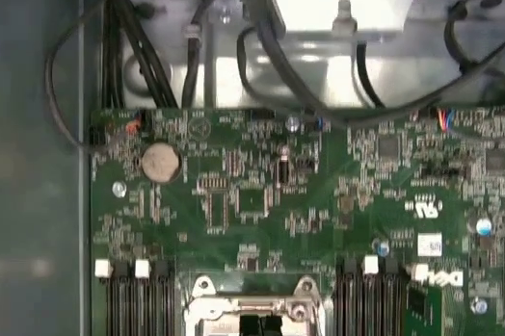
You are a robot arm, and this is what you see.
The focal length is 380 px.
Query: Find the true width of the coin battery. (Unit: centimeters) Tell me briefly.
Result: Somewhere near 2.2 centimetres.
